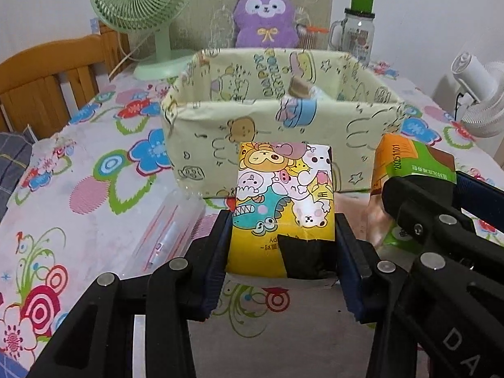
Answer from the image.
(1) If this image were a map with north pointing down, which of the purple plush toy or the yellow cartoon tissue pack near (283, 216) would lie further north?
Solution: the yellow cartoon tissue pack
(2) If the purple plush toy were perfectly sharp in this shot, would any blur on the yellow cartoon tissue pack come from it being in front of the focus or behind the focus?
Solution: in front of the focus
